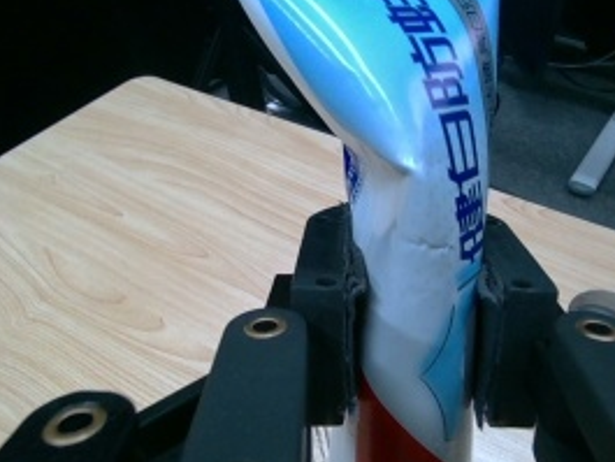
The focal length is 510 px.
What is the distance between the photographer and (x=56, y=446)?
0.058 meters

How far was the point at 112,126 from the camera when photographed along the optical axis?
541 mm

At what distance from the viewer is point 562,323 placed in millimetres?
70

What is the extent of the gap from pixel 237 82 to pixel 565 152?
3.094 ft

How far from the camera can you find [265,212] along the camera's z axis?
1.387ft

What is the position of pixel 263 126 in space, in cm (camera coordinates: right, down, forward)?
(-4.2, -10.4, 51.1)

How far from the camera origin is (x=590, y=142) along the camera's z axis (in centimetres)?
136.3

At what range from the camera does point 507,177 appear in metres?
1.314

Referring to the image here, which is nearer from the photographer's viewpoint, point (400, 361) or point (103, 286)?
point (400, 361)

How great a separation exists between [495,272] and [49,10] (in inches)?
47.02

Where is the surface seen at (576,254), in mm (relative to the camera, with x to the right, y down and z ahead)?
(196, 17, 349)

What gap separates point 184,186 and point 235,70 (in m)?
1.060

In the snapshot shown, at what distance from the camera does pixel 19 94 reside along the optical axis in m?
1.042

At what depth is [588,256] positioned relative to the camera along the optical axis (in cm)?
34.5

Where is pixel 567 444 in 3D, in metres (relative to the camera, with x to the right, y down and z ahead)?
(0.035, 0.029, 0.065)

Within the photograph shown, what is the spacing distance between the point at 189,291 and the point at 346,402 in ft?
1.017

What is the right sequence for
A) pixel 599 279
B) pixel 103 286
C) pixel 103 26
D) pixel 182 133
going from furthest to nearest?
pixel 103 26, pixel 182 133, pixel 103 286, pixel 599 279

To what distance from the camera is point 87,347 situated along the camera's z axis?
0.355 metres

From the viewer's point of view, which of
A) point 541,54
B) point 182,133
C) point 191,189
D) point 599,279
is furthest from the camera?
point 541,54

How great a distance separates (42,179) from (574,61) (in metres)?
1.702

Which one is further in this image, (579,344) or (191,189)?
(191,189)

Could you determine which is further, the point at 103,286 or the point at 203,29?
the point at 203,29

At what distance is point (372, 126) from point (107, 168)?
46.6 centimetres
